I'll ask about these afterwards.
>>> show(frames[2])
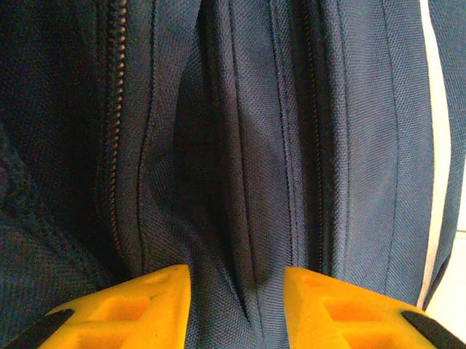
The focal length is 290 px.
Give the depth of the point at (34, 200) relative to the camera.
approx. 7.5 cm
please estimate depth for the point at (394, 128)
approx. 10.0 cm
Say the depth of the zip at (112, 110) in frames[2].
approx. 6.9 cm
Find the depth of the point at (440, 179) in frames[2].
approx. 11.9 cm
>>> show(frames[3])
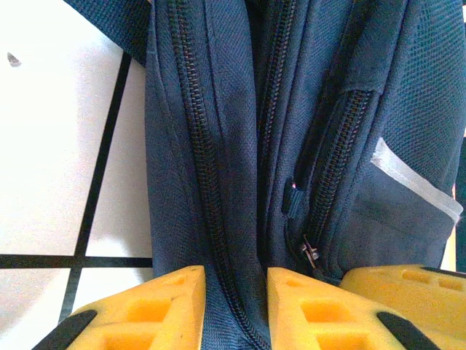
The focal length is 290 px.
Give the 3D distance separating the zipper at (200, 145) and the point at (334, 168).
approx. 5.1 cm
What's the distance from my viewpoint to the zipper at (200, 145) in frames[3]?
approx. 9.3 cm
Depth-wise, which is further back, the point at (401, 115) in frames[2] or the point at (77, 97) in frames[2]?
the point at (401, 115) in frames[2]
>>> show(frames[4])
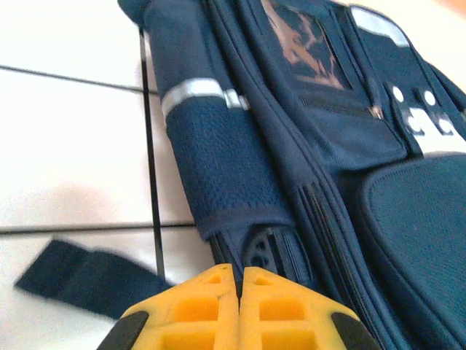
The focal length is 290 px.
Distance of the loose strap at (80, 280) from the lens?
approx. 12.8 cm
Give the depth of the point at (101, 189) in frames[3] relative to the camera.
approx. 10.2 cm
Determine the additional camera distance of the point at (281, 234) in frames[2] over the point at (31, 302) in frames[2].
approx. 2.5 cm
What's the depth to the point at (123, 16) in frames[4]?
approx. 23.1 cm
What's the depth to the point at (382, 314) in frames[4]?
approx. 12.5 cm
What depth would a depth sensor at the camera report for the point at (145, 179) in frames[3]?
approx. 11.7 cm
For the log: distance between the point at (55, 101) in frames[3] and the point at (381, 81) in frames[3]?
approx. 10.6 cm
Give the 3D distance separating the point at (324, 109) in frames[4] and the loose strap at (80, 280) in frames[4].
approx. 17.7 cm
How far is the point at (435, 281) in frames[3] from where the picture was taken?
approx. 11.3 cm
